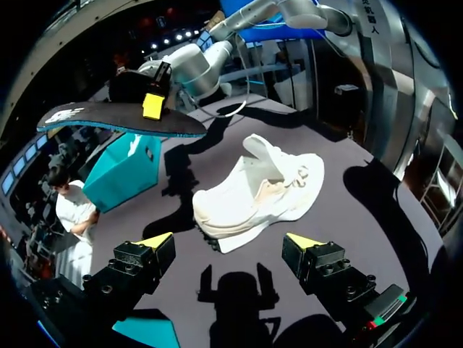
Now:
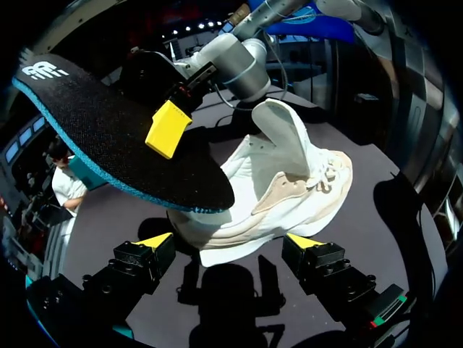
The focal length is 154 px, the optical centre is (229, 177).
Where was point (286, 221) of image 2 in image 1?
[274, 210]
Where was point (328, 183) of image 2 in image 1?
[302, 180]
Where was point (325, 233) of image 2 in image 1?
[308, 216]
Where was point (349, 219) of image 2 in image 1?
[326, 203]
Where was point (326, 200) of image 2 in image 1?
[303, 192]
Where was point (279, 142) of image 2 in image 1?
[262, 158]
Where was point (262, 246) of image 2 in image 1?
[262, 232]
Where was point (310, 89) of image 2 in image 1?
[291, 88]
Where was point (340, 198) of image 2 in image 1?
[316, 188]
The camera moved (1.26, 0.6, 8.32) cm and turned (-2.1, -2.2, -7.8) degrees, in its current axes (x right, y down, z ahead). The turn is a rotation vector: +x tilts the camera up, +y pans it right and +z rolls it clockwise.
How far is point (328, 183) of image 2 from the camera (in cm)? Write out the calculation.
Match in image 1: (302, 180)
Lens distortion: too large to triangulate
Depth ≈ 17.4 cm
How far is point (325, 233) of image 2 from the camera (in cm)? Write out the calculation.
Match in image 1: (308, 216)
Lens distortion: too large to triangulate
Depth ≈ 18.3 cm
